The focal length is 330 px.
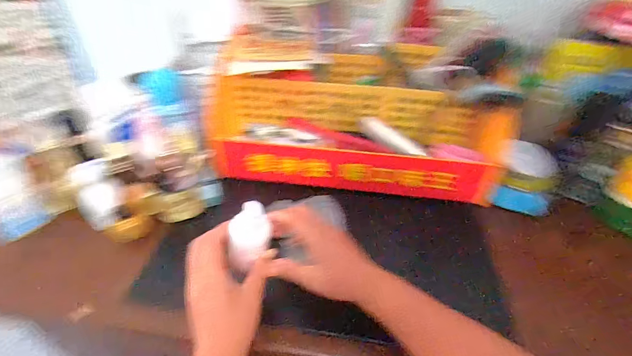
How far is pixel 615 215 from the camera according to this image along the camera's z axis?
1.746 ft

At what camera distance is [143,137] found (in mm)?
572

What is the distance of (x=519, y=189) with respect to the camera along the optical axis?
55.5cm

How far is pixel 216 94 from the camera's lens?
1.904 feet

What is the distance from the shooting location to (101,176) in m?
0.514

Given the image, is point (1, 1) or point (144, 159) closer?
point (144, 159)

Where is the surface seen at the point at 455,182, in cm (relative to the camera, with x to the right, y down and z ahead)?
(24.3, 0.7, 57.3)

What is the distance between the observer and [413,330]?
15.00 inches

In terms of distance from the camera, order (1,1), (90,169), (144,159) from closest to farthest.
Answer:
(90,169)
(144,159)
(1,1)

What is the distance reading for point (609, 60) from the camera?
1.697 ft

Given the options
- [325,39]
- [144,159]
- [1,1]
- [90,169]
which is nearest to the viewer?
[90,169]

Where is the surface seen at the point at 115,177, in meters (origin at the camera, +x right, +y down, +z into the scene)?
(-0.320, 0.000, 0.526)

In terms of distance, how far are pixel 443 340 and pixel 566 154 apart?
429mm

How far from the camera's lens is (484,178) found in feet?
1.860

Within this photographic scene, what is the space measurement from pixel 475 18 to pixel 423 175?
267mm

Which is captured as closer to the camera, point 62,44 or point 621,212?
point 621,212

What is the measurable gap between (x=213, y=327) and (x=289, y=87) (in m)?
0.441

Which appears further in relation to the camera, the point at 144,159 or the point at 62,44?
the point at 62,44

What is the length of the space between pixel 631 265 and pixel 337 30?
62.0 cm

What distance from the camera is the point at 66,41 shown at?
0.841 m

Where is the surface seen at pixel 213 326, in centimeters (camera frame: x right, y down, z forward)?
(-11.1, 15.9, 35.4)

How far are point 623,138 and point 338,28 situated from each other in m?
0.511

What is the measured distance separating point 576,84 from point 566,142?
0.323 feet
